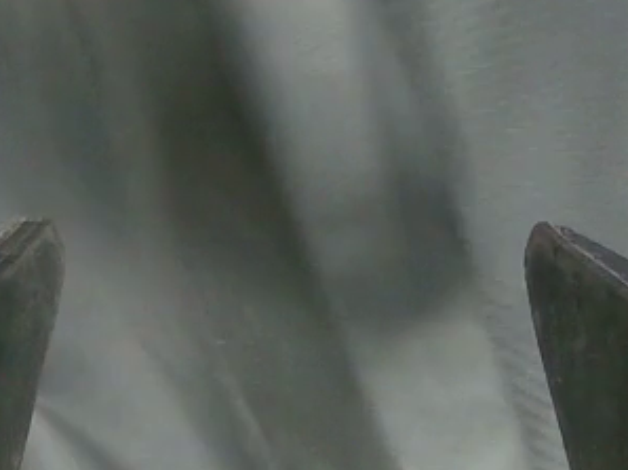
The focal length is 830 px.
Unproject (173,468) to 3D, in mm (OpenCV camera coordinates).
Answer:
(-39, 64, 236)

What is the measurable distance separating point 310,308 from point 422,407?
0.029 meters

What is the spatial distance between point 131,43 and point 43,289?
0.049m

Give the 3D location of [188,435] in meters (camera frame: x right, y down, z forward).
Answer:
(-0.033, 0.052, 0.224)

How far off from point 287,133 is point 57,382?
123 mm

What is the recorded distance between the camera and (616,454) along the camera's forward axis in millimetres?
114

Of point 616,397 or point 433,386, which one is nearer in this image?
point 616,397

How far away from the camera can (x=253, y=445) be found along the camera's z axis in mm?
202

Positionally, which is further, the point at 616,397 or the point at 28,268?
the point at 28,268

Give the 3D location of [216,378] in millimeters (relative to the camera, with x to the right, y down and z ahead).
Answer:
(-23, 33, 197)

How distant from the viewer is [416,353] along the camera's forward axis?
0.156m

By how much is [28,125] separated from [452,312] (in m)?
0.115

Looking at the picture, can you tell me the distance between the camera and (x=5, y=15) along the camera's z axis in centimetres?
19.1

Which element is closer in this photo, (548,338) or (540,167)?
(548,338)

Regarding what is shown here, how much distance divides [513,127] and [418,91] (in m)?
0.030

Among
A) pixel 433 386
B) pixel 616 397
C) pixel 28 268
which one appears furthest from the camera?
pixel 433 386

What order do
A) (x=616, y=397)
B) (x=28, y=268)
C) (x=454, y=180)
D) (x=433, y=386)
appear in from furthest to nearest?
(x=454, y=180) > (x=433, y=386) > (x=28, y=268) > (x=616, y=397)

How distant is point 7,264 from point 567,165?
142 mm

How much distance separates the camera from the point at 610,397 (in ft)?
0.380

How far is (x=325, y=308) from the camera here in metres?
0.165

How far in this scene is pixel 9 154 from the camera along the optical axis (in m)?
0.213

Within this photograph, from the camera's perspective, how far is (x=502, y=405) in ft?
0.543

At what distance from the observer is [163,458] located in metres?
0.237
